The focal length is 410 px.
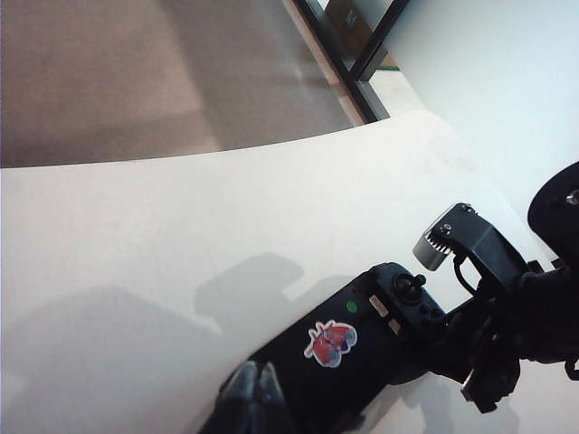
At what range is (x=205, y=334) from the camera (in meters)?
0.320

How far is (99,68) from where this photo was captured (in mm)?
1260

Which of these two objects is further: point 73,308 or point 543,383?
point 543,383

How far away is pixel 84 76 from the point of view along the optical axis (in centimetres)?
122.0

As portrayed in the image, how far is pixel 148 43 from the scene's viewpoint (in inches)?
54.92

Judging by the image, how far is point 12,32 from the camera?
1.195 metres

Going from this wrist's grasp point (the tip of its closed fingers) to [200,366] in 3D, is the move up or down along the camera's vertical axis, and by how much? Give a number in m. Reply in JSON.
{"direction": "down", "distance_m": 0.072}

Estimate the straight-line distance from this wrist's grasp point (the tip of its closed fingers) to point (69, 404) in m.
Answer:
0.229

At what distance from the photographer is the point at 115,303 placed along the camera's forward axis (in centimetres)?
30.3

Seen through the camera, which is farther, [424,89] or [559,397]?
[424,89]

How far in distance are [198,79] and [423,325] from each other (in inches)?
50.02

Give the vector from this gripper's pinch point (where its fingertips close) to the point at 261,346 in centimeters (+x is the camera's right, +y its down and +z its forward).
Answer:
(-2.0, 6.6, 23.8)

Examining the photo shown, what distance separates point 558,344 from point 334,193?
0.814 feet

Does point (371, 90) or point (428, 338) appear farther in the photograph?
point (371, 90)

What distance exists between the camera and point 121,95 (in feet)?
4.066

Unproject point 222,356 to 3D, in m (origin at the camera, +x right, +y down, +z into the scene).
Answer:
(-0.058, 0.107, 0.316)

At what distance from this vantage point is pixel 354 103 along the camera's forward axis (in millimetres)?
1685

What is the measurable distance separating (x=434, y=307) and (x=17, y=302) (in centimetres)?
33.0

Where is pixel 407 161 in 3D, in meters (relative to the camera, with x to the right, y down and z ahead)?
(0.144, -0.074, 0.538)

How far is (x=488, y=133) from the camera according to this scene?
4.118 feet

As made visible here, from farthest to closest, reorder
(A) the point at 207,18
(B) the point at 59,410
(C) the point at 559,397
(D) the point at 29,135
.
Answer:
(A) the point at 207,18 > (D) the point at 29,135 > (C) the point at 559,397 > (B) the point at 59,410

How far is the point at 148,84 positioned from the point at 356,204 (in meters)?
1.081

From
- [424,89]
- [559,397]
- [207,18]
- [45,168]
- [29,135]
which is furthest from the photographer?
[207,18]

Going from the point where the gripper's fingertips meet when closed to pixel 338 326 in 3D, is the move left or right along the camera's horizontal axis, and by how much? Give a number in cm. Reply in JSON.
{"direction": "right", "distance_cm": 4.4}

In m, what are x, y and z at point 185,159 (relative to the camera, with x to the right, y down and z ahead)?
(-0.107, -0.056, 0.393)

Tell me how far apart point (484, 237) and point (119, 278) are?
0.282m

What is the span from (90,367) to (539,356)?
12.45 inches
